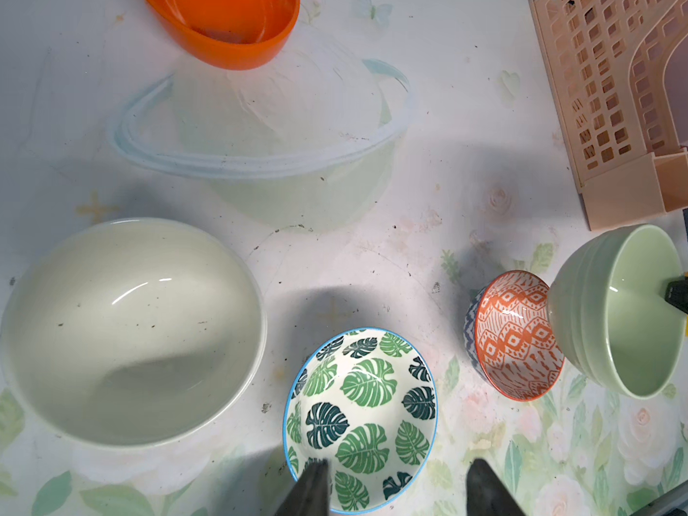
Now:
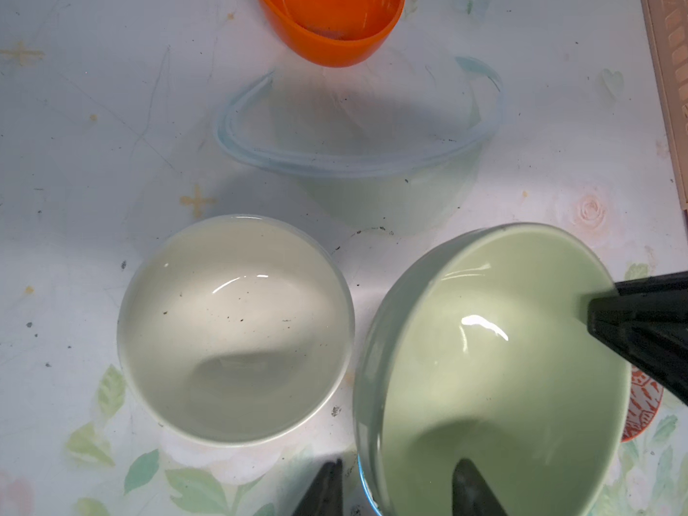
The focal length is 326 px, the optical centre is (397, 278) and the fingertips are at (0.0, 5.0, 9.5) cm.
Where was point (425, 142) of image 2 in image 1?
[338, 141]
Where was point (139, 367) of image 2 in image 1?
[30, 383]
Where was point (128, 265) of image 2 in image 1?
[17, 280]
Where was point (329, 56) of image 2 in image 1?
[231, 59]
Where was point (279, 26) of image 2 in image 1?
[172, 29]
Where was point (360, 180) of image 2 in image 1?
[275, 180]
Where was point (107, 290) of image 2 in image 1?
out of view
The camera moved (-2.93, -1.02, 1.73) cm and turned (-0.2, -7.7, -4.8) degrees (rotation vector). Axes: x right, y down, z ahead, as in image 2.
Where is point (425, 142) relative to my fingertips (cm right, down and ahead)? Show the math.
Same point in image 1: (338, 141)
Lens distortion: small
Corrected for the turn = (338, 141) rotated by (0.2, 7.7, 4.8) degrees = (394, 139)
Shift in x = 394 − 425 = -31 px
Pixels from centre = 394 − 397 = -3 px
Depth = (focal length × move right − pixels from centre × move ahead) / shift = (326 × (-2.93) − (-3) × 1.73) / (-31) = (-955.18 − (-5.19)) / (-31) = -949.99 / (-31) = 30.6 cm
Right of the camera ≈ 2.6 cm
Down from the camera ≈ -11.9 cm
From the fingertips = (right, down, depth) − fingertips = (2.6, -11.9, 30.6) − (0.0, 5.0, 9.5) = (2.6, -16.9, 21.1) cm
Between the fingers? no
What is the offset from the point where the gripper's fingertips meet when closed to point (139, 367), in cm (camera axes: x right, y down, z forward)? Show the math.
Same point in image 1: (30, 383)
Lens distortion: small
Corrected for the turn = (30, 383) rotated by (0.2, 7.7, 4.8) degrees = (111, 343)
Shift in x = 111 − 139 = -28 px
Pixels from centre = 111 − 397 = -286 px
Depth = (focal length × move right − pixels from centre × move ahead) / shift = (326 × (-2.93) − (-286) × 1.73) / (-28) = (-955.18 − (-494.78)) / (-28) = -460.4 / (-28) = 16.4 cm
Right of the camera ≈ -13.0 cm
Down from the camera ≈ 4.1 cm
From the fingertips = (right, down, depth) − fingertips = (-13.0, 4.1, 16.4) − (0.0, 5.0, 9.5) = (-13.0, -0.9, 6.9) cm
Between the fingers? no
